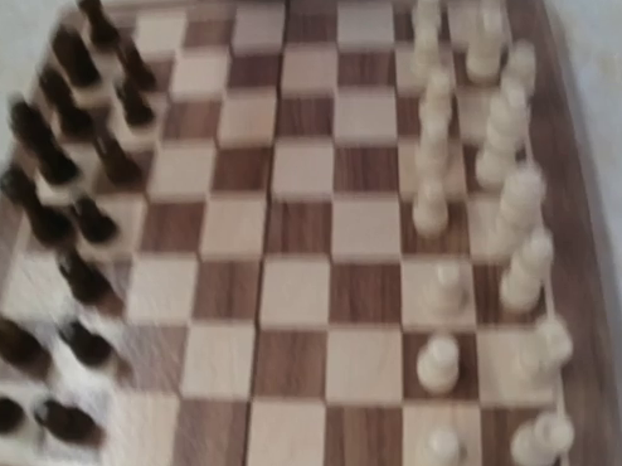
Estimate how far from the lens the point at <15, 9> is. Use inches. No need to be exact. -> 17 in
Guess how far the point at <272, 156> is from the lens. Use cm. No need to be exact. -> 30 cm
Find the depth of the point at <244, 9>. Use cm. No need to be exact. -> 35 cm
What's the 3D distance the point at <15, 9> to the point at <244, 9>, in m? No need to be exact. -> 0.19 m
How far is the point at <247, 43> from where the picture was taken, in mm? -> 340 mm
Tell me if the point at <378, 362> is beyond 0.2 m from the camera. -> yes
